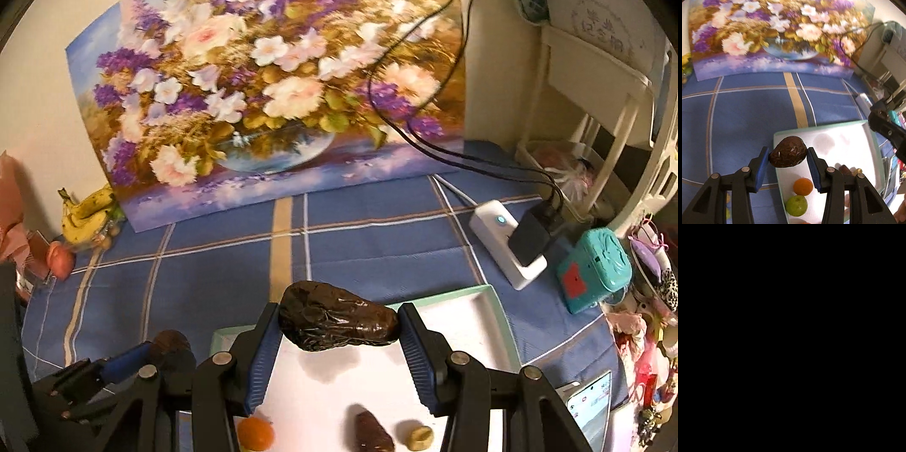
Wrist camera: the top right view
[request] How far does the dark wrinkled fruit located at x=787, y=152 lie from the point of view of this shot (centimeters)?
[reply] About 10.3 centimeters.
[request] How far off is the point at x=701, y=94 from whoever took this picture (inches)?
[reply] The camera is 8.0 inches from the point at x=701, y=94.
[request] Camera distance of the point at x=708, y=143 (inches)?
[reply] Approximately 6.1 inches.
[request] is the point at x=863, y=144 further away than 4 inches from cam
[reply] yes
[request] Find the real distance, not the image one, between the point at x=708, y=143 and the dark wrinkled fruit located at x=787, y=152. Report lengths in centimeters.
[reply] Roughly 17.4 centimeters.
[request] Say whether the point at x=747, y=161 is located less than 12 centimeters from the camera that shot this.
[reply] no
